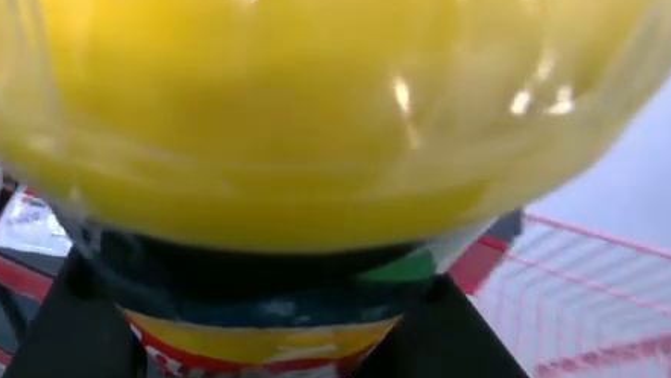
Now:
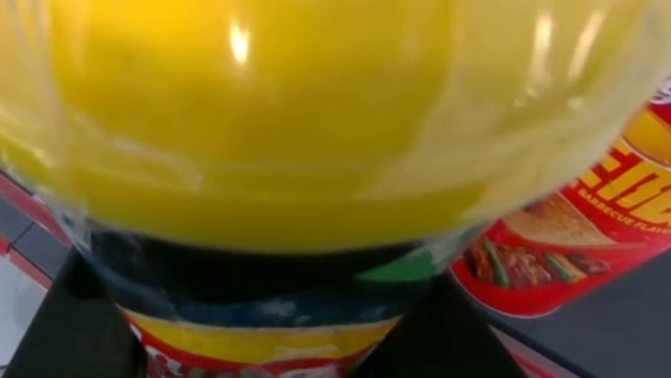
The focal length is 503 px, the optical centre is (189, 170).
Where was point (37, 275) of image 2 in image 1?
out of view
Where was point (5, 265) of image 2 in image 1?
out of view
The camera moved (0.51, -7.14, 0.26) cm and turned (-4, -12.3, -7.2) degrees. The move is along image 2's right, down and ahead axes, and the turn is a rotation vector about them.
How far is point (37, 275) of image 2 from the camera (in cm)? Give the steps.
Match in image 1: out of view, so can't triangulate
Depth ≈ 117.7 cm
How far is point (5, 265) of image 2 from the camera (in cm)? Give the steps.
Match in image 1: out of view, so can't triangulate
Depth ≈ 124.0 cm
